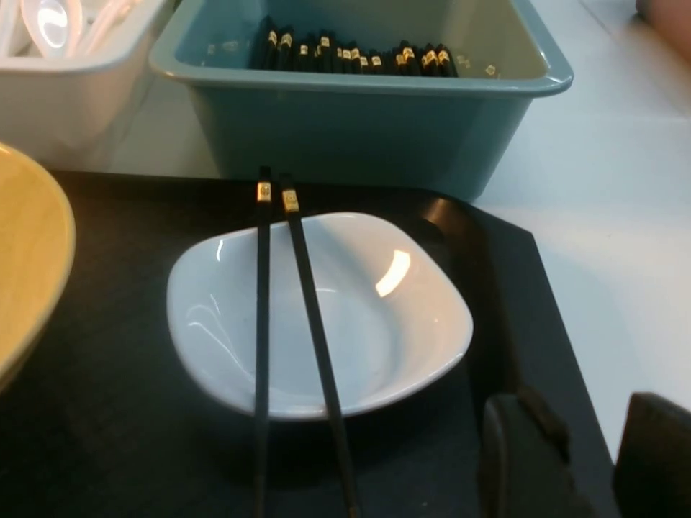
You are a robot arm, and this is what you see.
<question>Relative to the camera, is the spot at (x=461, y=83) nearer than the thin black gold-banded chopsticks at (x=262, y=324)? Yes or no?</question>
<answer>no</answer>
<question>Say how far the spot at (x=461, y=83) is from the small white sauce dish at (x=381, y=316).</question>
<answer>0.135 m</answer>
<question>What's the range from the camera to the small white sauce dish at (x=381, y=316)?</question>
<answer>0.325 m</answer>
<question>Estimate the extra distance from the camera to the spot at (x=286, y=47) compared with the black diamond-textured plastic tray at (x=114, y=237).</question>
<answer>0.193 m</answer>
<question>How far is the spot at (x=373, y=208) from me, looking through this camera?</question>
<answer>0.404 m</answer>
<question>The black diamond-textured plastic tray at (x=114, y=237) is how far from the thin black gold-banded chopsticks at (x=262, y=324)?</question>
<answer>0.130 m</answer>
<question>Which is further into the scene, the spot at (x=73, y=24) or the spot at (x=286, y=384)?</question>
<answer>the spot at (x=73, y=24)</answer>
